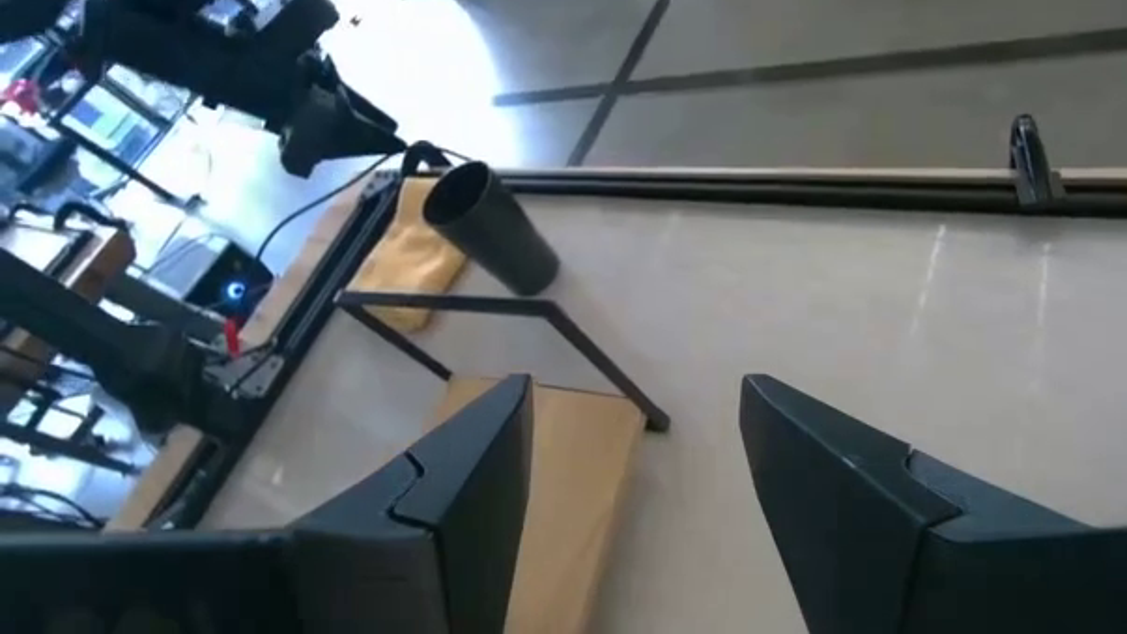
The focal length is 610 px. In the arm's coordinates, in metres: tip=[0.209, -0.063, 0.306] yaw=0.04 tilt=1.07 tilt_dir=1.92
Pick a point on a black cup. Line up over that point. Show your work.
Black cup: at (475, 214)
Spot straight below the gripper: (901, 627)
Error right in the image ≈ -0.236 m
Error up in the image ≈ 0.313 m
Image right, in the arm's axes = (cos(yaw), sin(yaw)) = (cos(0.04), sin(0.04)) = (0.999, 0.040)
Image up, in the arm's axes = (-sin(yaw), cos(yaw)) = (-0.040, 0.999)
Move = error right * image right + error up * image up = -0.236 * (0.999, 0.040) + 0.313 * (-0.040, 0.999) = (-0.248, 0.303) m
Target = tip + move = (0.209, -0.063) + (-0.248, 0.303) = (-0.039, 0.240) m
Distance to move = sqrt((-0.248)^2 + 0.303^2) = 0.392 m
Lined up before the move (within 0.02 m)? 0.392 >= 0.02, so no
